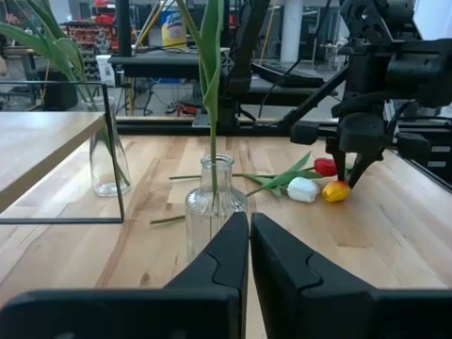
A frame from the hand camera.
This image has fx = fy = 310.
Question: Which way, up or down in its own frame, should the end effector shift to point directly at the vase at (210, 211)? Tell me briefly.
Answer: Move down.

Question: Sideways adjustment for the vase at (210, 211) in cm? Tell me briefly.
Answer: Should be 2.0 centimetres to the left.

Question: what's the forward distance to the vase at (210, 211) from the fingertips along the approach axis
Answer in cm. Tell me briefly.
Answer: Approximately 13.5 centimetres.

